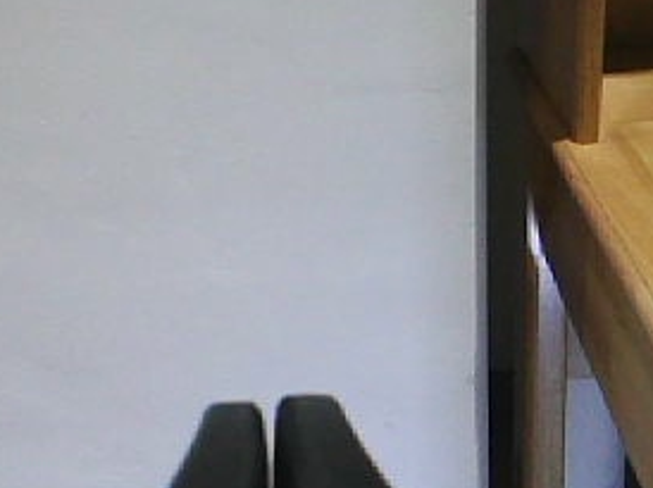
Distance of the surface at (225, 1) from the lens? Reply in plain English.
Close to 75.5 cm.
How much distance separates the camera from the surface at (389, 279)? Reply in plain English.
Around 84.3 cm.
Distance between the surface at (477, 434) and the surface at (339, 227) please
Reply in plain English.
I'd say 19.6 cm.
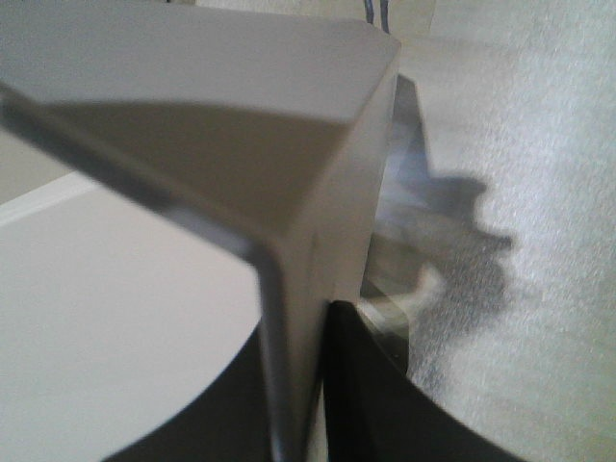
Distance of the surface at (119, 354) from the lens? Reply in plain English.
Close to 25.8 cm.
How much distance separates the camera from the surface at (306, 235)? Reply in plain English.
Around 7.3 cm.
Distance between the surface at (294, 371) and the surface at (119, 354) please
Reply in plain English.
I'd say 19.8 cm.
